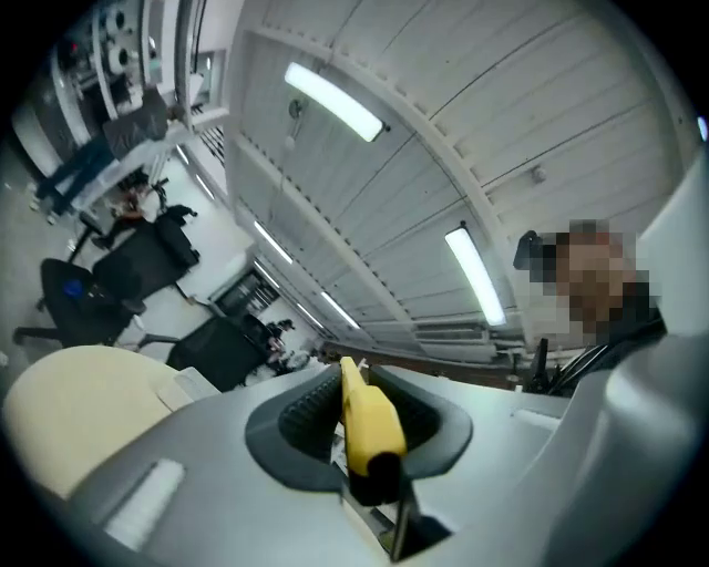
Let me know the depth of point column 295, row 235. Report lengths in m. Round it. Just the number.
3.5
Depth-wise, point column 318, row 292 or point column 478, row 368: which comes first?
point column 478, row 368
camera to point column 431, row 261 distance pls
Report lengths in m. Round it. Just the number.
2.0
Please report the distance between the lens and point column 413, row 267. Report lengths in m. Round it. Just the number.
2.3
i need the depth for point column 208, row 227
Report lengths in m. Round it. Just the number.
3.9
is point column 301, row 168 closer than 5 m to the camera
Yes
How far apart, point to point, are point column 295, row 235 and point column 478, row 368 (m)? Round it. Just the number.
4.3
